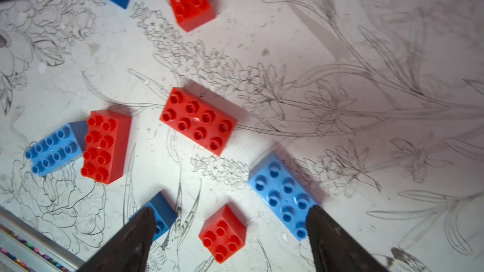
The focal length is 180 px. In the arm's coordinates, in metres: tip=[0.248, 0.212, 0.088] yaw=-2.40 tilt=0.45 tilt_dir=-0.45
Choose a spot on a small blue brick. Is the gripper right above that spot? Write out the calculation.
Small blue brick: at (162, 211)
Spot straight below the gripper: (246, 164)
Gap right in the image ≈ -0.081 m
Gap up in the image ≈ -0.045 m
Image right, in the arm's axes = (cos(yaw), sin(yaw)) = (cos(-2.40), sin(-2.40)) = (-0.737, -0.675)
Image up, in the arm's axes = (-sin(yaw), cos(yaw)) = (0.675, -0.737)
Move = gap right × image right + gap up × image up = -0.081 × (-0.737, -0.675) + (-0.045) × (0.675, -0.737) = (0.029, 0.088) m
New position = tip + move = (0.248, 0.212) + (0.029, 0.088) = (0.277, 0.300) m
Distance to move = √(0.029² + 0.088²) = 0.093 m
Lined up (within 0.02 m)? 0.093 ≥ 0.02, so no
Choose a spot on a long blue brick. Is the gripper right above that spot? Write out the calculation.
Long blue brick: at (284, 196)
Spot straight below the gripper: (246, 164)
Gap right in the image ≈ 0.035 m
Gap up in the image ≈ -0.017 m
Image right, in the arm's axes = (cos(yaw), sin(yaw)) = (cos(-2.40), sin(-2.40)) = (-0.737, -0.675)
Image up, in the arm's axes = (-sin(yaw), cos(yaw)) = (0.675, -0.737)
Move = gap right × image right + gap up × image up = 0.035 × (-0.737, -0.675) + (-0.017) × (0.675, -0.737) = (-0.037, -0.011) m
New position = tip + move = (0.248, 0.212) + (-0.037, -0.011) = (0.211, 0.201) m
Distance to move = √((-0.037)² + (-0.011)²) = 0.039 m
Lined up (within 0.02 m)? 0.039 ≥ 0.02, so no
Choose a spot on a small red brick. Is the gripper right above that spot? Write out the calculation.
Small red brick: at (223, 232)
Spot straight below the gripper: (246, 164)
Gap right in the image ≈ -0.017 m
Gap up in the image ≈ -0.053 m
Image right, in the arm's axes = (cos(yaw), sin(yaw)) = (cos(-2.40), sin(-2.40)) = (-0.737, -0.675)
Image up, in the arm's axes = (-sin(yaw), cos(yaw)) = (0.675, -0.737)
Move = gap right × image right + gap up × image up = -0.017 × (-0.737, -0.675) + (-0.053) × (0.675, -0.737) = (-0.023, 0.051) m
New position = tip + move = (0.248, 0.212) + (-0.023, 0.051) = (0.225, 0.263) m
Distance to move = √((-0.023)² + 0.051²) = 0.056 m
Lined up (within 0.02 m)? 0.056 ≥ 0.02, so no
